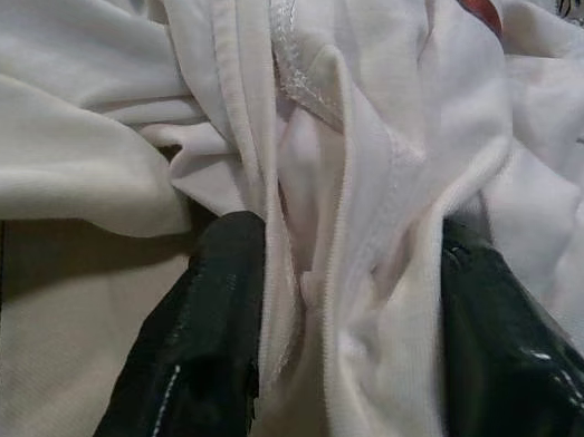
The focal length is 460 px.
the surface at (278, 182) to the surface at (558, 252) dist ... 61 mm
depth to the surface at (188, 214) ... 111 mm
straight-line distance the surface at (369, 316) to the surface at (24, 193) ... 63 mm
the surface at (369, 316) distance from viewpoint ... 79 mm
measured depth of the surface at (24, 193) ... 77 mm
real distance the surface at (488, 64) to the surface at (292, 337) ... 79 mm
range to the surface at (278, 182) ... 99 mm
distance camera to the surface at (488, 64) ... 107 mm
